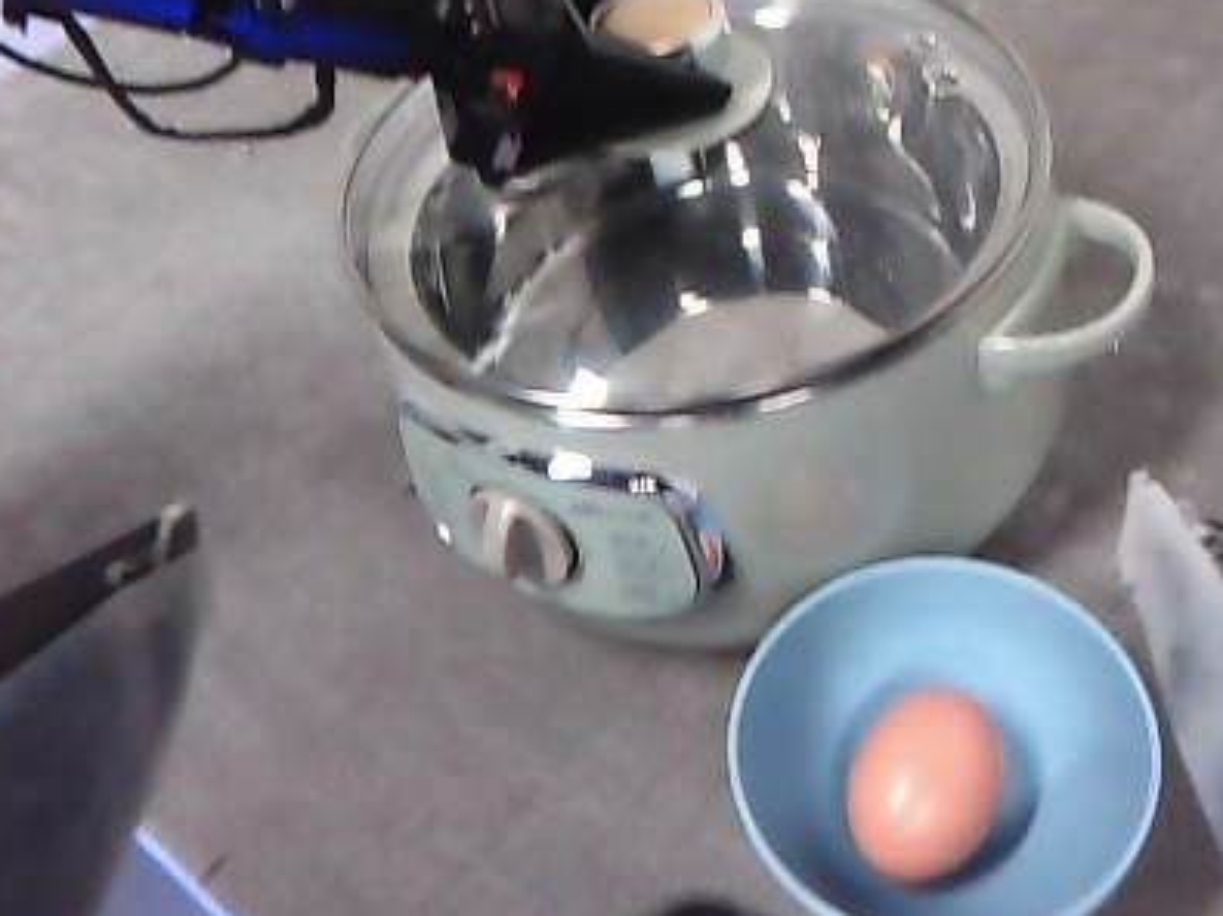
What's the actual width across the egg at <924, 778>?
approximately 4.4 centimetres
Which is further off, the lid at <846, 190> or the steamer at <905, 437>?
the lid
